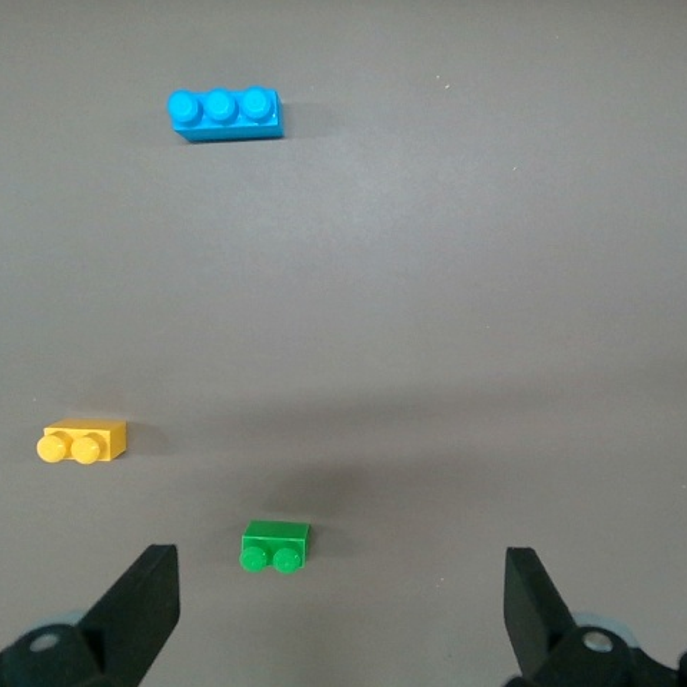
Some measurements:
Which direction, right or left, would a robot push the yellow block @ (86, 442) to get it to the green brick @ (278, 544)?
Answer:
Right.
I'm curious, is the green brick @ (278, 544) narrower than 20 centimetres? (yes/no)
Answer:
Yes.
